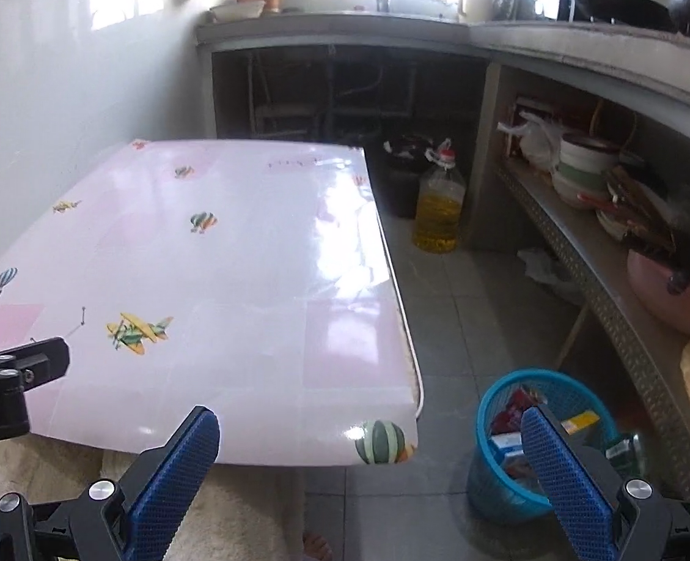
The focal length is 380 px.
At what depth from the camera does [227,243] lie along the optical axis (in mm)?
390

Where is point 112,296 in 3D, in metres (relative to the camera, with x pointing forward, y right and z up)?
(0.318, -0.228, -0.011)

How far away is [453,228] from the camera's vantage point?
1214mm

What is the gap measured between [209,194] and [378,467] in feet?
1.836

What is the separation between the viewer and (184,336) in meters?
0.275

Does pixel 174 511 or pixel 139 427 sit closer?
pixel 174 511

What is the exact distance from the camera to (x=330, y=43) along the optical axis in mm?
1094

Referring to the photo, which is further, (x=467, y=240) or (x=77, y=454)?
(x=467, y=240)

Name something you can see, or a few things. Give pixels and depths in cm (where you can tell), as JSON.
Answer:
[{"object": "pink pot", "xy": [680, 297]}, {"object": "trash", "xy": [509, 444], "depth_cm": 49.2}, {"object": "green bottle", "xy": [628, 450], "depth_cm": 34.3}, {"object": "blue basket", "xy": [509, 493], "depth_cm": 43.1}, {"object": "shelf", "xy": [607, 297], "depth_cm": 50.8}]

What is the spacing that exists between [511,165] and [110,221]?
98.5 centimetres

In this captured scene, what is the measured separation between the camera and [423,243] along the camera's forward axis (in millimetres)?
1264

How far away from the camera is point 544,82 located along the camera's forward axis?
0.884 meters

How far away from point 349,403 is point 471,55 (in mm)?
1270

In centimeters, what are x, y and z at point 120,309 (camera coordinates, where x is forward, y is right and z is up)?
(30.3, -20.8, -2.2)

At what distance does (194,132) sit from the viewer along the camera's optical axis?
120.8 centimetres

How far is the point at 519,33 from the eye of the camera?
0.631 m

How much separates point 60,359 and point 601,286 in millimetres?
687

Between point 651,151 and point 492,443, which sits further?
point 651,151
